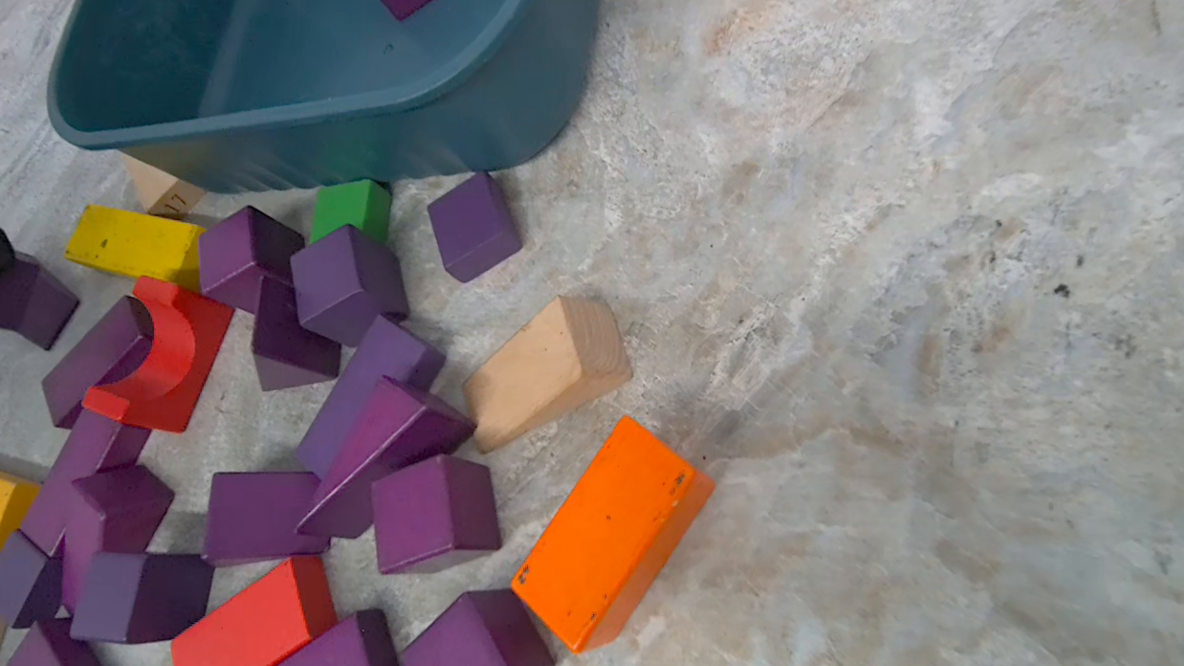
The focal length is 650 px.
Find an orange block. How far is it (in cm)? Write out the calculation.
Location: (608, 533)
Endpoints: (560, 508), (658, 573)
Size in the image = √((658 − 560)² + (573 − 508)²) = 118 px
Physical size ≈ 3.8 cm
Distance = focal length × physical size ÷ size in the image = 650 × 3.8 ÷ 118 = 20.9 cm
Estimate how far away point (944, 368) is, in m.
0.221
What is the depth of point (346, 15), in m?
0.348
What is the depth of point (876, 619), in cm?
20.6
